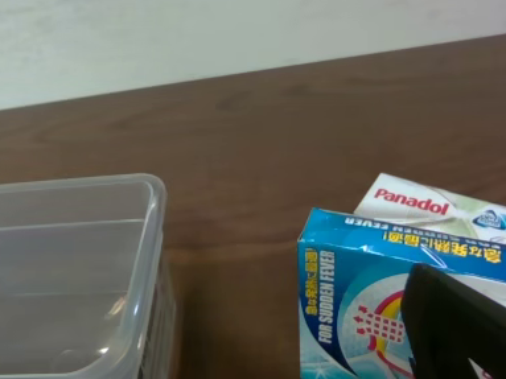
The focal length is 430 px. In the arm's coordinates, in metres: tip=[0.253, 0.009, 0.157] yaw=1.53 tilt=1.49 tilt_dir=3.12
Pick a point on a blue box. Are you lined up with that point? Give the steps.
Blue box: pixel (367, 287)
Where the gripper would land if lowered vertically: below the image
Gap right in the image ≈ 0.060 m
Gap up in the image ≈ 0.066 m
Image right, in the arm's axes = (cos(yaw), sin(yaw)) = (cos(1.53), sin(1.53)) = (0.041, 0.999)
Image up, in the arm's axes = (-sin(yaw), cos(yaw)) = (-0.999, 0.041)
Move = gap right × image right + gap up × image up = 0.060 × (0.041, 0.999) + 0.066 × (-0.999, 0.041) = (-0.063, 0.063) m
Goal = tip + move = (0.253, 0.009) + (-0.063, 0.063) = (0.190, 0.072) m
Length of the move = √((-0.063)² + 0.063²) = 0.089 m
Lined up (within 0.02 m)? 0.089 ≥ 0.02, so no
